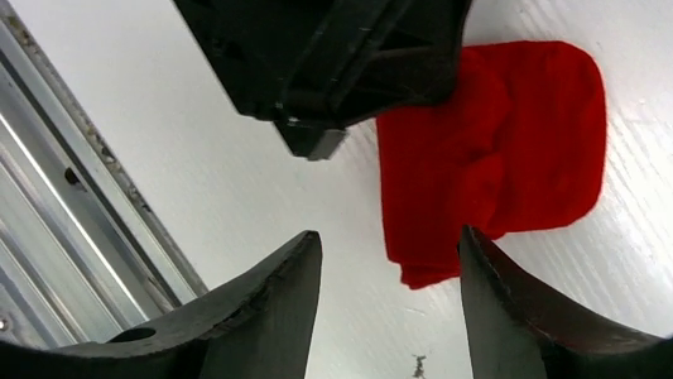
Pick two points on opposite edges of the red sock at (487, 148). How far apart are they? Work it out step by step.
True size ≈ 9.2 cm
Edges: (381, 197), (603, 96)
Size in the image = √((603 - 381)² + (197 - 96)²) = 244 px
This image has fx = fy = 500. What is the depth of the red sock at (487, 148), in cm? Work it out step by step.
Distance from the camera = focal length × true size / size in the image = 500 × 9.2 / 244 = 18.9 cm
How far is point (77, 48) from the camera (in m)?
0.235
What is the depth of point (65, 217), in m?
0.252
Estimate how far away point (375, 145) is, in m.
0.218
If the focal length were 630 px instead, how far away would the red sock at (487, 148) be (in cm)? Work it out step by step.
Distance from the camera = focal length × true size / size in the image = 630 × 9.2 / 244 = 23.8 cm
